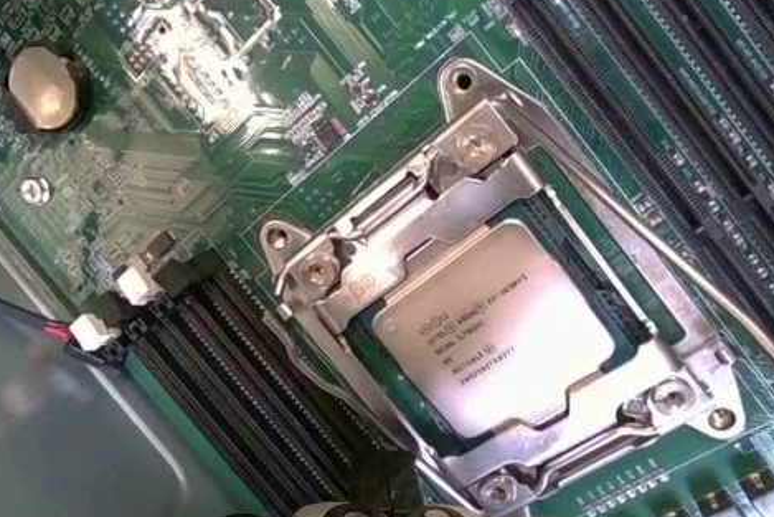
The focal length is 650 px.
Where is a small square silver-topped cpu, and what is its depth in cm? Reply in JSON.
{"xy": [490, 332], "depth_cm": 14.7}
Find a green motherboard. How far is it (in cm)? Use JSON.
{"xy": [329, 10], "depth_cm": 14.4}
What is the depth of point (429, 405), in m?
0.160
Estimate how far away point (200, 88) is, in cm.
15.7
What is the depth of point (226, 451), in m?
0.182
